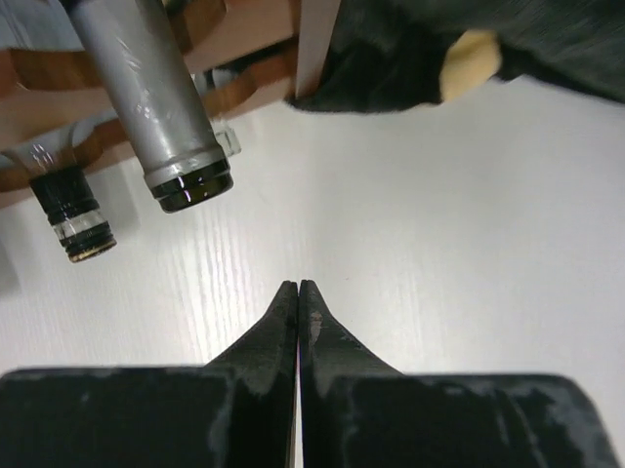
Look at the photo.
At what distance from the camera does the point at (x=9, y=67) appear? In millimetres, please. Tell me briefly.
About 136 millimeters from the camera.
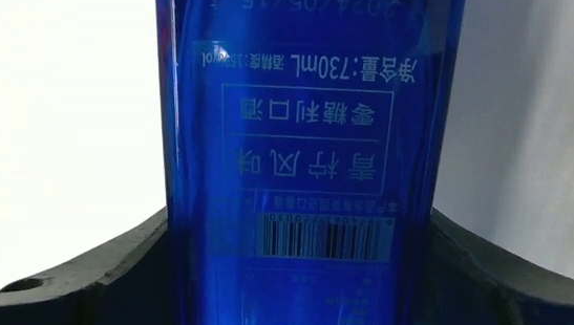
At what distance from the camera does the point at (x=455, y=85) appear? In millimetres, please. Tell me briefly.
About 141 millimeters from the camera.
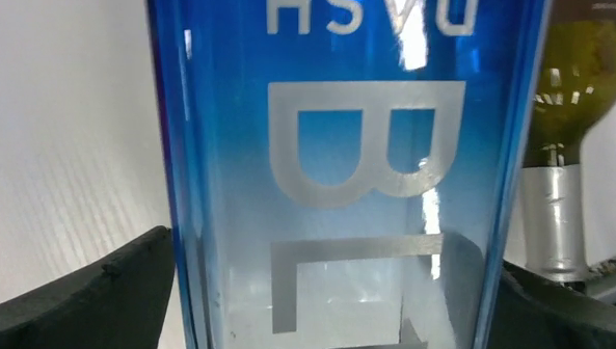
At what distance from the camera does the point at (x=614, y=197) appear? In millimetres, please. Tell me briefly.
About 283 millimeters from the camera.
